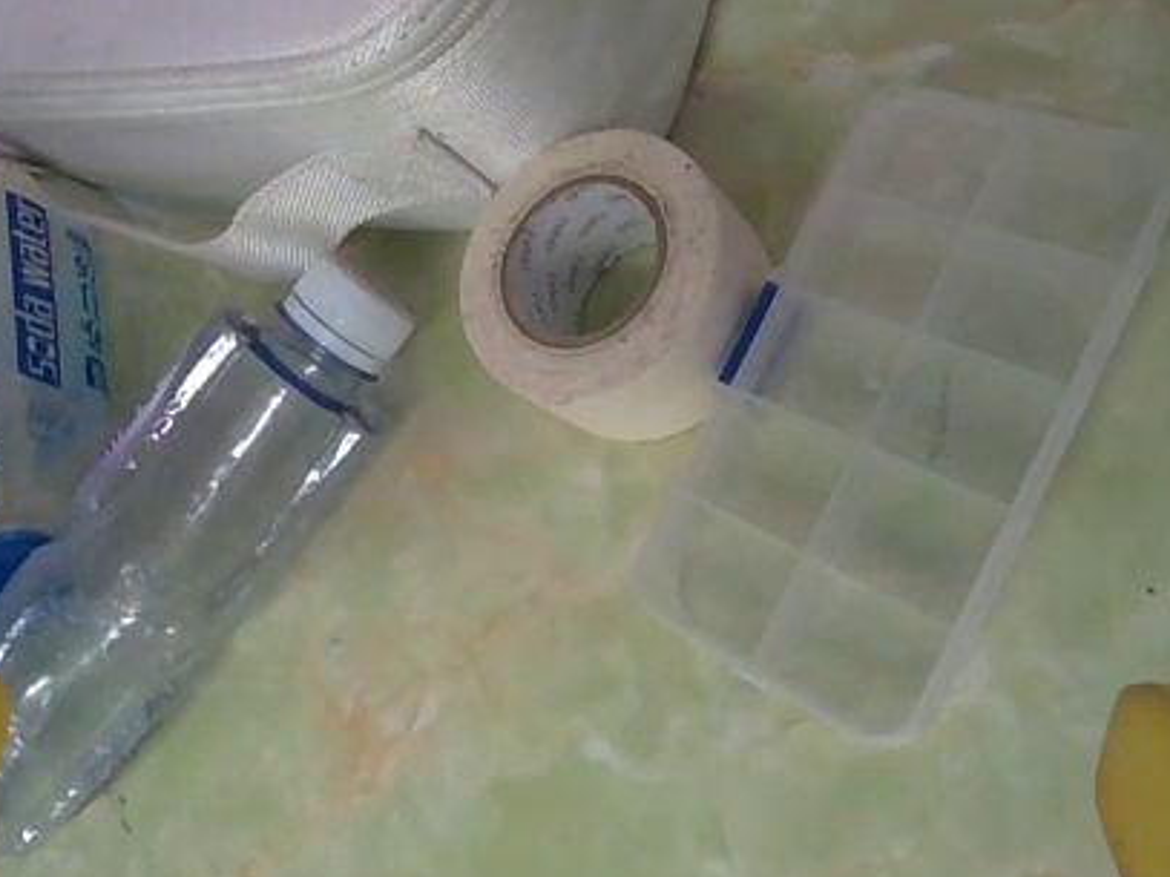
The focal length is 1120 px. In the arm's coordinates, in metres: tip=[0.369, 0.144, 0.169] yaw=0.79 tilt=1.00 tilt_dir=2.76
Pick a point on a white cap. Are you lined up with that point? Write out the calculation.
White cap: at (332, 303)
Going straight down, the gripper lands at: (960, 804)
Offset right in the picture ≈ -0.121 m
Offset up in the picture ≈ 0.121 m
Picture right, in the arm's axes = (cos(yaw), sin(yaw)) = (cos(0.79), sin(0.79)) = (0.704, 0.710)
Picture up, in the arm's axes = (-sin(yaw), cos(yaw)) = (-0.710, 0.704)
Move = offset right · picture right + offset up · picture up = -0.121 · (0.704, 0.710) + 0.121 · (-0.710, 0.704) = (-0.171, -0.001) m
Target = tip + move = (0.369, 0.144) + (-0.171, -0.001) = (0.198, 0.143) m
Length of the move = √((-0.171)² + (-0.001)²) = 0.171 m
Lined up (within 0.02 m)? 0.171 ≥ 0.02, so no
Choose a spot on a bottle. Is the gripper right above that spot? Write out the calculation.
Bottle: at (237, 458)
Going straight down, the gripper lands at: (960, 804)
Offset right in the picture ≈ -0.145 m
Offset up in the picture ≈ 0.083 m
Picture right, in the arm's axes = (cos(yaw), sin(yaw)) = (cos(0.79), sin(0.79)) = (0.704, 0.710)
Picture up, in the arm's axes = (-sin(yaw), cos(yaw)) = (-0.710, 0.704)
Move = offset right · picture right + offset up · picture up = -0.145 · (0.704, 0.710) + 0.083 · (-0.710, 0.704) = (-0.161, -0.045) m
Target = tip + move = (0.369, 0.144) + (-0.161, -0.045) = (0.208, 0.099) m
Length of the move = √((-0.161)² + (-0.045)²) = 0.167 m
Lined up (within 0.02 m)? 0.167 ≥ 0.02, so no
